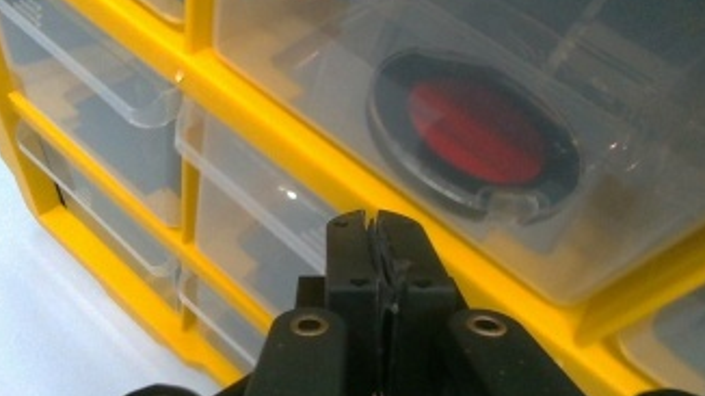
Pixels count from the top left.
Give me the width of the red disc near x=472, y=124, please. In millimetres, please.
19 millimeters
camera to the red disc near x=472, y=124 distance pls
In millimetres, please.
98 millimeters
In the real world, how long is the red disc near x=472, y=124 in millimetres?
31 millimeters
